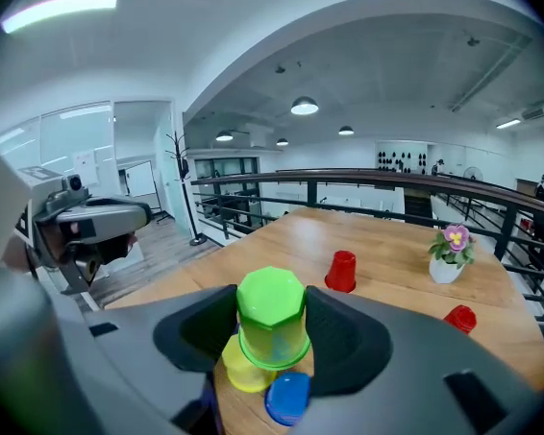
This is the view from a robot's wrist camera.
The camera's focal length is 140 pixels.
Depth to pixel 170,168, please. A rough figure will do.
Looks like 2.2 m.

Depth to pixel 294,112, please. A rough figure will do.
Looks like 2.4 m.

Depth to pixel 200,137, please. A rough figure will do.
Looks like 4.3 m.

